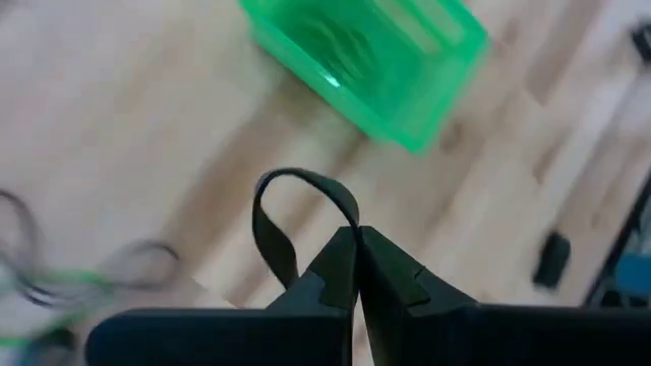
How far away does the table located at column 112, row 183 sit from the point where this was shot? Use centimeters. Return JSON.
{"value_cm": 21.3}
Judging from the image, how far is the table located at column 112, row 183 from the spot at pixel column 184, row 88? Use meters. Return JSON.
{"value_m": 0.078}
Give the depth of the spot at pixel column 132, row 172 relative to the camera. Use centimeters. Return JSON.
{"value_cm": 21.6}
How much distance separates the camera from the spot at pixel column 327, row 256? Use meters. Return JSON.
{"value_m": 0.081}
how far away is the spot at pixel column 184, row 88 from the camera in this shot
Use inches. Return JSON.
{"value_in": 8.9}
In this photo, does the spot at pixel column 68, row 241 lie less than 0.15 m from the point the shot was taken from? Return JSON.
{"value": false}
